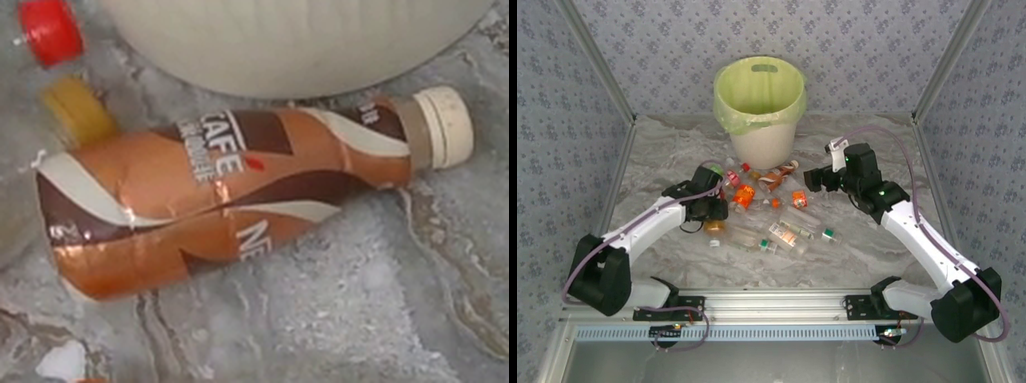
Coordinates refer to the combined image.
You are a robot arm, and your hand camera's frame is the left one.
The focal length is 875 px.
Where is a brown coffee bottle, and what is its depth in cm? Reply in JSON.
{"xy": [244, 191], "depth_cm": 31.2}
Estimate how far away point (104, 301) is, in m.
0.323
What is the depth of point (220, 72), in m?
0.375
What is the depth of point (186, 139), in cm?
31.7
